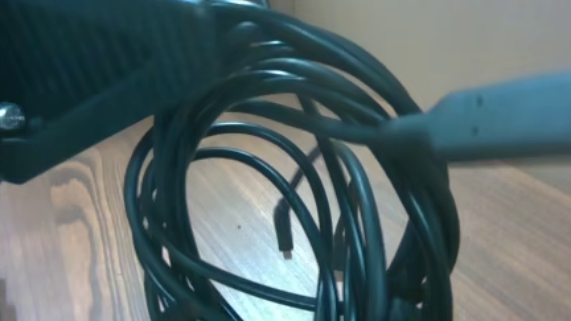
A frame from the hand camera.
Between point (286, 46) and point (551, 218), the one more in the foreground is point (286, 46).
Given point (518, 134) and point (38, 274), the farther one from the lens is point (38, 274).
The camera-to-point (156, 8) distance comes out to 3.3 inches.
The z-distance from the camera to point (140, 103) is 3.8 inches.
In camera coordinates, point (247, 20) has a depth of 3.9 inches.
